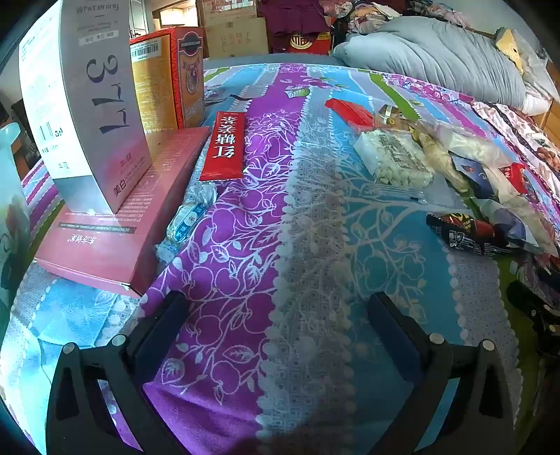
what is distance of the spot at (120,272) to the camera
Options: 8.9 cm | 15.6 cm
8.9 cm
Say the depth of the bedspread near (245,245).
Options: 5.7 cm | 1.3 cm | 2.7 cm | 12.0 cm
12.0 cm
Please verify whether the lens is less than 15 cm from the spot at (279,97).
Options: No | Yes
No
Assess if the spot at (380,354) is at a larger distance from the camera than the spot at (136,173).
Options: Yes | No
No
Farther one, the spot at (201,273) or the spot at (166,100)?
Options: the spot at (201,273) | the spot at (166,100)
the spot at (166,100)
What's the camera depth reading for the spot at (369,174)?
Options: 16.7 cm | 8.9 cm
16.7 cm
